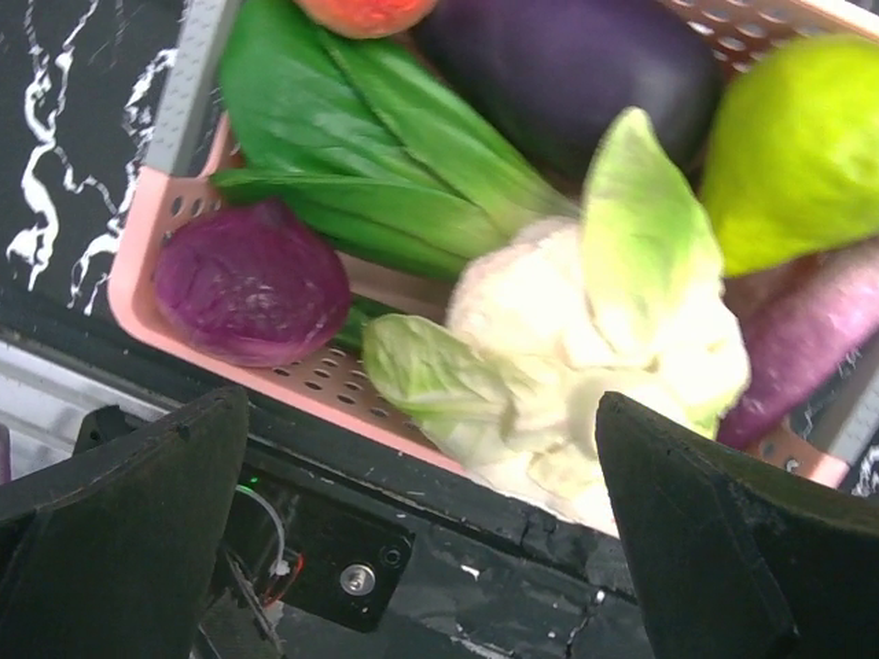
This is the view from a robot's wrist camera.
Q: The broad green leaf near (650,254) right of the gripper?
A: yep
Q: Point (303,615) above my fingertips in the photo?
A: Nope.
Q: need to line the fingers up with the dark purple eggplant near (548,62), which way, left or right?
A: My answer: right.
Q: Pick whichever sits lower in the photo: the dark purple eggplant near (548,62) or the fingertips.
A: In the photo, the fingertips appear lower than the dark purple eggplant near (548,62).
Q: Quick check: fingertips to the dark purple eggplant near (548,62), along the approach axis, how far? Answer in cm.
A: I'd say 13.4 centimetres.
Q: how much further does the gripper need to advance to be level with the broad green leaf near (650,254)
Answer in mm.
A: 49 millimetres.
